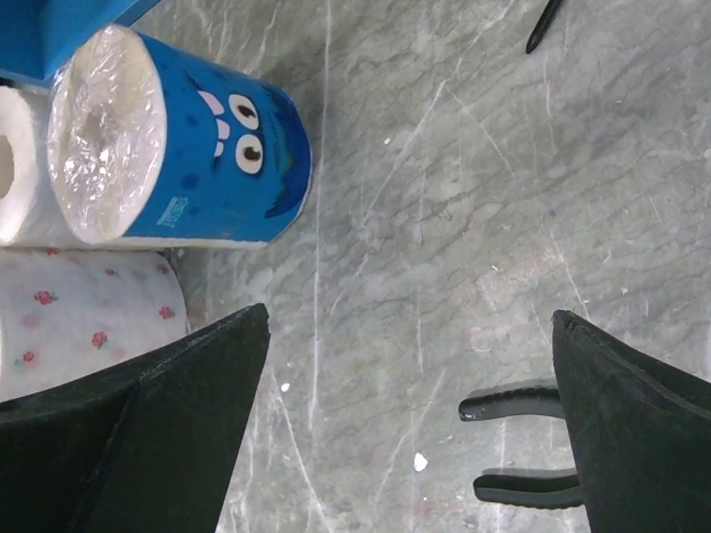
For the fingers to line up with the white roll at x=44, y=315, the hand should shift 22.7 cm to the left.
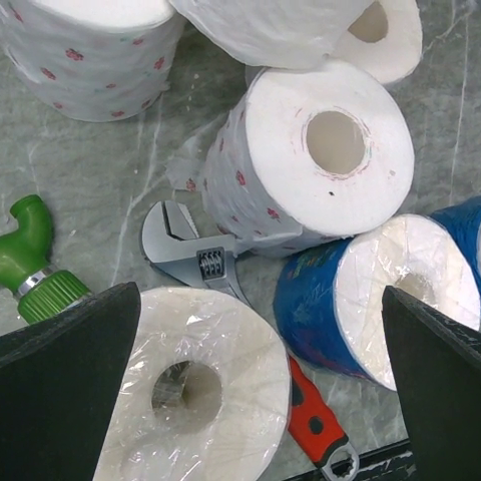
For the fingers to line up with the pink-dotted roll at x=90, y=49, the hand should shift 9.5 cm to the left.
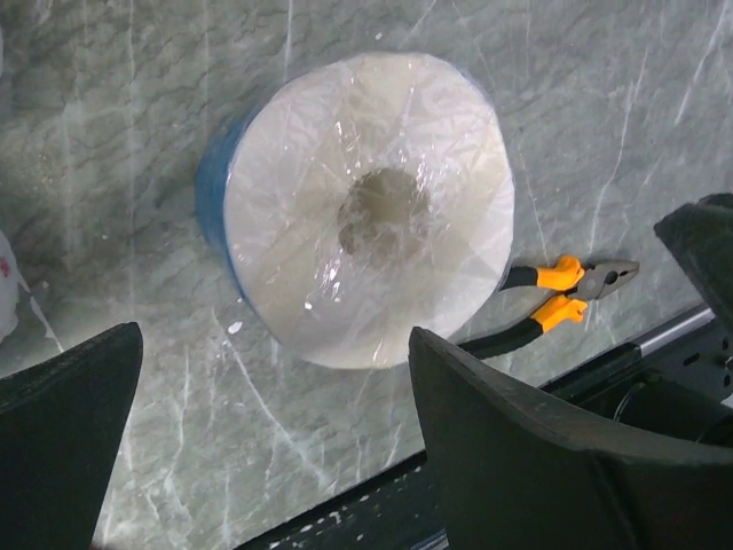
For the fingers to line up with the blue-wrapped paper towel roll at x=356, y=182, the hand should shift 2.7 cm to the right.
